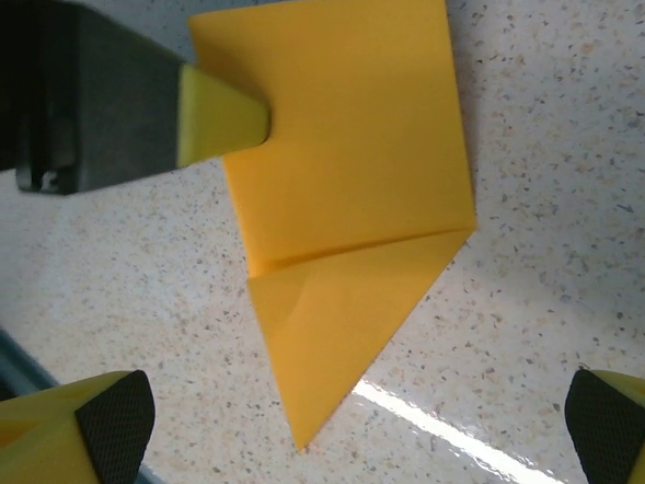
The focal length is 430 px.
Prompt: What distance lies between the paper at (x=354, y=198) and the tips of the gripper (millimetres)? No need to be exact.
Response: About 99 millimeters from the paper.

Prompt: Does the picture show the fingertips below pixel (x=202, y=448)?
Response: No.

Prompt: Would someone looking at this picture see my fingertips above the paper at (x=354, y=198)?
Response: No.

